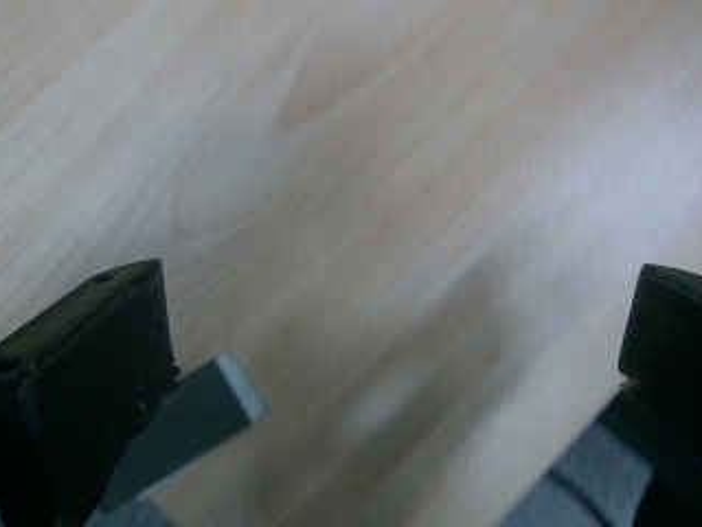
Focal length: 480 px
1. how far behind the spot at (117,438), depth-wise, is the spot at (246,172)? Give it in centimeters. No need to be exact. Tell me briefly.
The gap is 6 centimetres.
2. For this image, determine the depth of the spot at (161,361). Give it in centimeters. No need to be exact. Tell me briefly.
9 centimetres or so.
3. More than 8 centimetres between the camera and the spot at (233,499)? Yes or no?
Yes
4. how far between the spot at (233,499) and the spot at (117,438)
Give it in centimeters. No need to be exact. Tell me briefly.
6 centimetres or so.
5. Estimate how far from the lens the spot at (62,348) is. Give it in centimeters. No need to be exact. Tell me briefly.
6 centimetres from the camera.
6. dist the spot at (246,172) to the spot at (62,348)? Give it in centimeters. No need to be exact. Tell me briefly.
Approximately 8 centimetres.
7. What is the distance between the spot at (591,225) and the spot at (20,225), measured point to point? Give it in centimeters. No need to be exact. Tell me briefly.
Around 16 centimetres, point to point.
